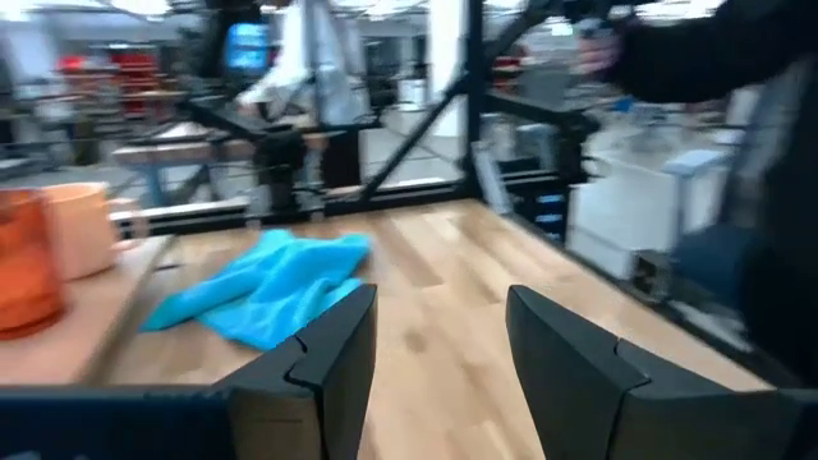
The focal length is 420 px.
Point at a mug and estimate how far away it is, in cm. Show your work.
Location: (90, 244)
Opposite edges: (90, 183), (107, 267)
Size in pixels = √((107 − 90)² + (267 − 183)²) = 86 px
Physical size ≈ 9.6 cm
Distance = focal length × physical size / size in pixels = 420 × 9.6 / 86 = 46.9 cm
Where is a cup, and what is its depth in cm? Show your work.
Location: (32, 300)
Opposite edges: (32, 189), (32, 332)
Size in pixels = 332 − 189 = 143 px
Physical size ≈ 12.6 cm
Distance = focal length × physical size / size in pixels = 420 × 12.6 / 143 = 37.0 cm
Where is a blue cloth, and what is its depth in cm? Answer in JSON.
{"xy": [274, 289], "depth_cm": 46.7}
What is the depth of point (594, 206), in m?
2.976
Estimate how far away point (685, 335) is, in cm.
40.4
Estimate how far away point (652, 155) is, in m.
4.381
